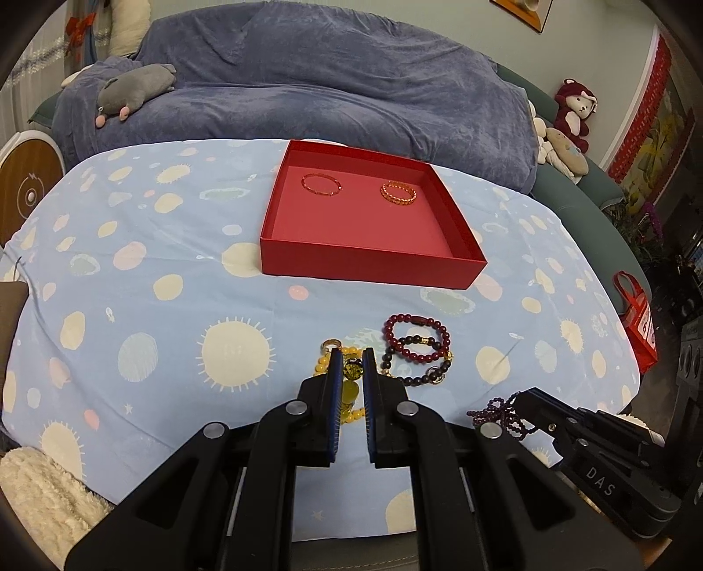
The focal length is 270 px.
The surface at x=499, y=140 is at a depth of 40 in.
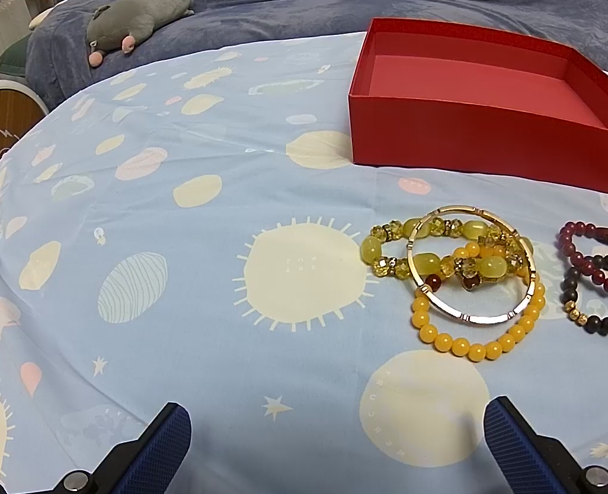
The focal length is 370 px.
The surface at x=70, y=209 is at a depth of 10 in.
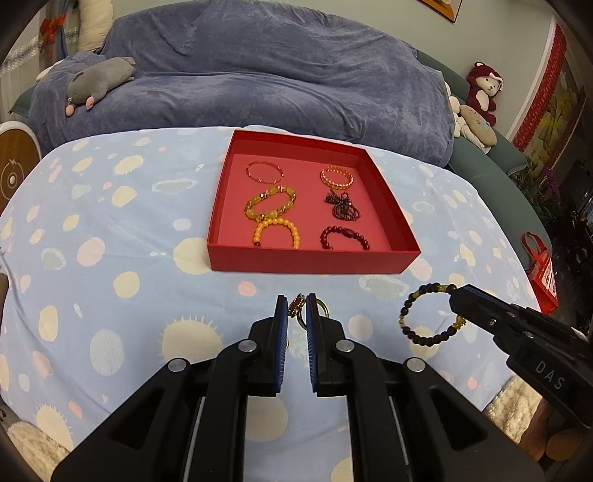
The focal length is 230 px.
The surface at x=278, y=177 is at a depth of 14 in.
